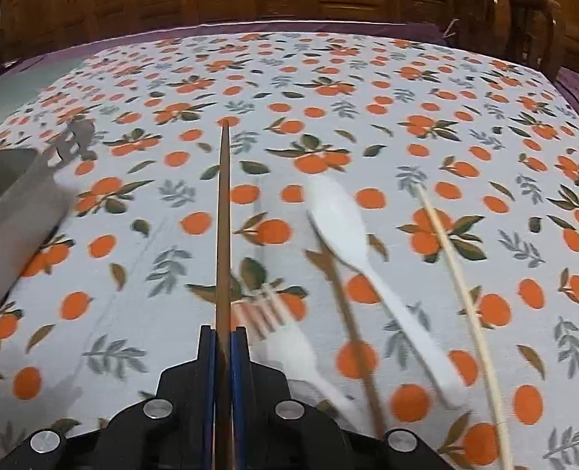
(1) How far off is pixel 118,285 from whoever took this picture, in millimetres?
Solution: 196
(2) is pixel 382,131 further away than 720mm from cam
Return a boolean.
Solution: False
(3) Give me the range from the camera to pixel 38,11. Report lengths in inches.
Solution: 46.6
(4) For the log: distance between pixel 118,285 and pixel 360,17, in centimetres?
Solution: 114.2
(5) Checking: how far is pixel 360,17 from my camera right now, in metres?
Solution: 1.002
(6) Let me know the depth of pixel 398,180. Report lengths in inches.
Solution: 10.1
